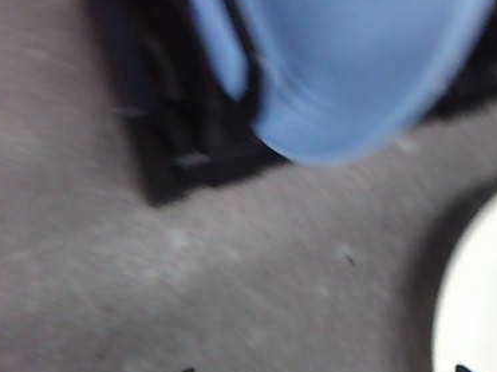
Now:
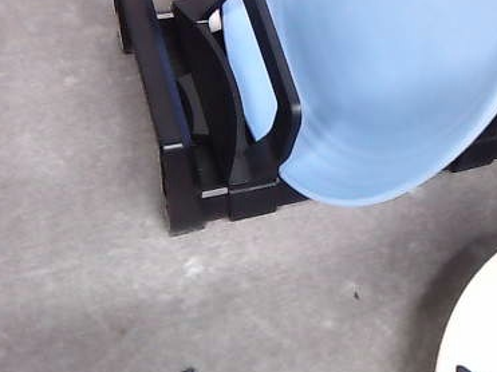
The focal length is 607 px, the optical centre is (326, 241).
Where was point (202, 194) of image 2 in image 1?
[181, 163]
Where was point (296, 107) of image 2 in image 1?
[264, 63]
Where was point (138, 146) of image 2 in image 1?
[110, 116]
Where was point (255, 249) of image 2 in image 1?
[241, 216]
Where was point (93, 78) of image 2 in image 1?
[61, 49]
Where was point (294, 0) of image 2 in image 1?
out of view
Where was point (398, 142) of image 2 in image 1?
[376, 93]
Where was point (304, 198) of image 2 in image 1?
[289, 159]
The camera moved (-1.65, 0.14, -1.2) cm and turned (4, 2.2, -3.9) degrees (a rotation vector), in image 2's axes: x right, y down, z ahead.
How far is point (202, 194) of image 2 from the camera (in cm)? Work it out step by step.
Match in image 1: (181, 163)
Lens distortion: small
Corrected for the turn = (181, 163) rotated by (-4, -2.2, 3.9) degrees = (161, 195)
Disparity in x = 161 - 202 = -41 px
Pixels from centre = 161 - 326 = -165 px
Depth = (focal length * move right - pixels from centre * move ahead) / disparity = (607 * (-1.65) - (-165) * (-1.2)) / (-41) = (-1001.55 - 198) / (-41) = -1199.55 / (-41) = 29.3 cm
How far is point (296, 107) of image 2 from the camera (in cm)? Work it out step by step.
Match in image 1: (264, 63)
Lens distortion: small
Corrected for the turn = (264, 63) rotated by (-4, -2.2, 3.9) degrees = (252, 103)
Disparity in x = 252 - 296 = -44 px
Pixels from centre = 252 - 326 = -74 px
Depth = (focal length * move right - pixels from centre * move ahead) / disparity = (607 * (-1.65) - (-74) * (-1.2)) / (-44) = (-1001.55 - 88.8) / (-44) = -1090.35 / (-44) = 24.8 cm
